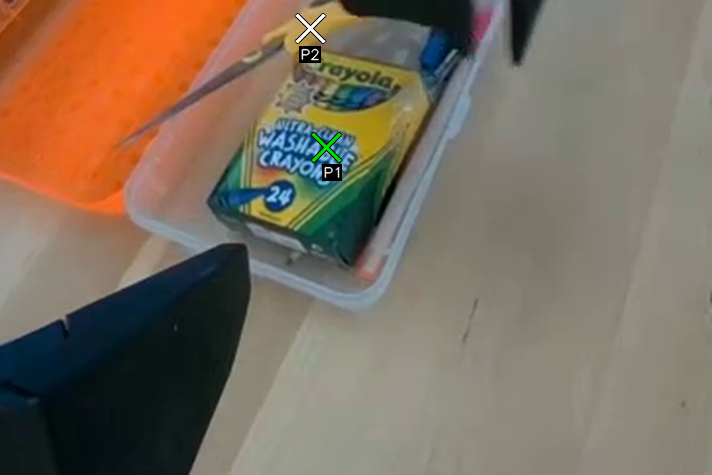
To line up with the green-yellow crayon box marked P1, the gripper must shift left.
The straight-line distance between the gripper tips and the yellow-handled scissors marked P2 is 25.5 cm.
